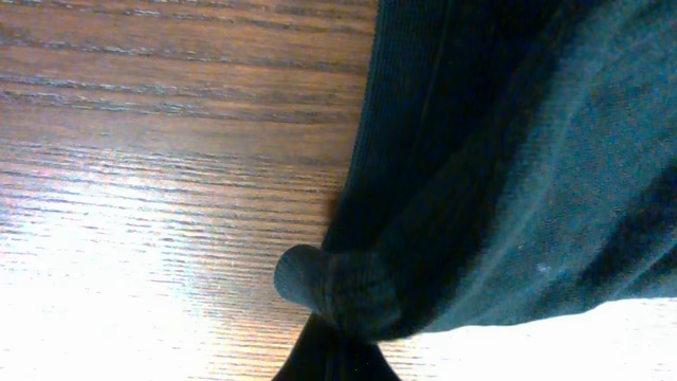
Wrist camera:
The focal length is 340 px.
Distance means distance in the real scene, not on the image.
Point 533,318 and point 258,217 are 0.085 meters apart.
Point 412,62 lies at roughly 0.075 meters from the camera.
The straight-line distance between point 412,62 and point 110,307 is 0.100 meters.
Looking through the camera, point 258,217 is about 0.086 meters away.
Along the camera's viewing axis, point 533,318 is 0.100 meters out.
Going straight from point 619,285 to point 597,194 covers 0.029 meters.
